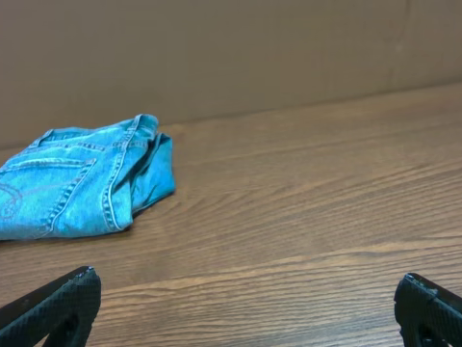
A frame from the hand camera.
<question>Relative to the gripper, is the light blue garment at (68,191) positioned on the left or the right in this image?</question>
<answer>left</answer>
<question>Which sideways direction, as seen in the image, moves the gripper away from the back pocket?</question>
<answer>right</answer>
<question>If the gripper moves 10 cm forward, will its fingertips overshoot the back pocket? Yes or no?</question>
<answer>no</answer>
